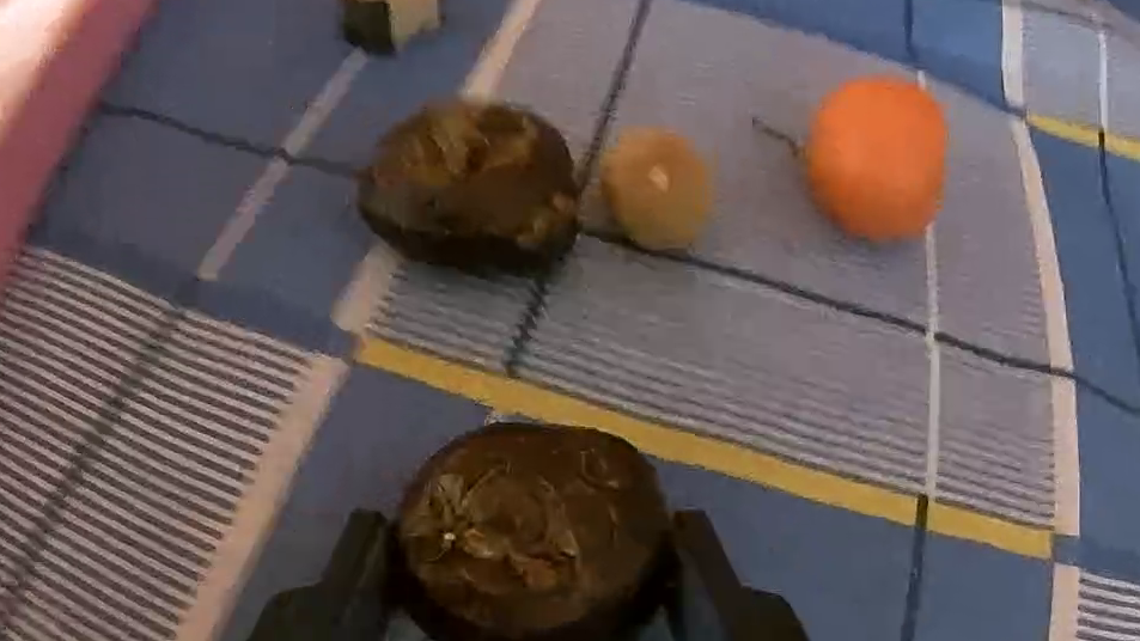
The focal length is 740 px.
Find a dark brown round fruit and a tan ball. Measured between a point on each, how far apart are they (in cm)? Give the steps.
Dark brown round fruit: at (531, 544), depth ≈ 10.3 cm
Tan ball: at (659, 188), depth ≈ 15.5 cm
Offset across the image ≈ 6.8 cm
Depth offset = 15.5 − 10.3 = 5.2 cm
Straight-line distance = √(offset across the image² + depth offset²) = √(6.8² + 5.2²) = 8.6 cm
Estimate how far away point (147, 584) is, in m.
0.122
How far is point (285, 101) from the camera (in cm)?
19.5
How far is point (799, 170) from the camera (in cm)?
18.5
